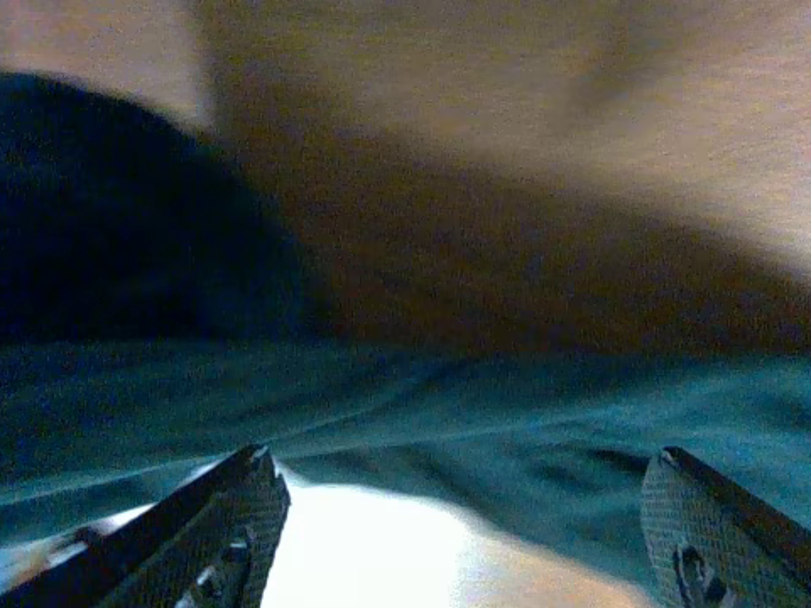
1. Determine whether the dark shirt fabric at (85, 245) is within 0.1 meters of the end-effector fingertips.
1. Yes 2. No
2. No
